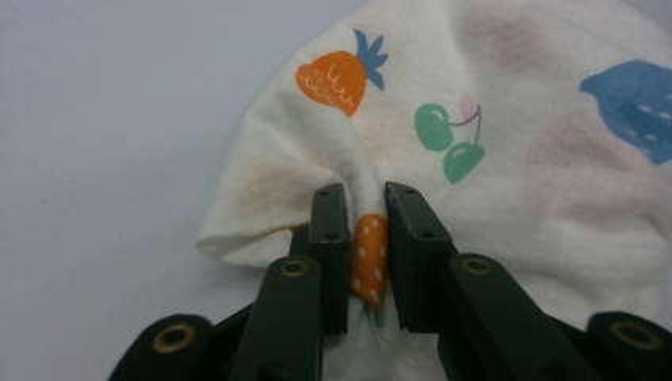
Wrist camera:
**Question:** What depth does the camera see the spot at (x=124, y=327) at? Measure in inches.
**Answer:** Close to 4.0 inches.

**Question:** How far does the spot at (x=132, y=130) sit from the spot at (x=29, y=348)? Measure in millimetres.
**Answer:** Around 78 millimetres, point to point.

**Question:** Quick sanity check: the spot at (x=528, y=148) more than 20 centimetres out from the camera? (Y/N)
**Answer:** N.

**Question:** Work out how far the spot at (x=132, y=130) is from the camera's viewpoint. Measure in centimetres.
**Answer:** Close to 13.4 centimetres.

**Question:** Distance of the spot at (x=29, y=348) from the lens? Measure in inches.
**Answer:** Approximately 3.8 inches.

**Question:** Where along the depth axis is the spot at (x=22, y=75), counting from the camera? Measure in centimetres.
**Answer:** It's roughly 14.6 centimetres from the lens.

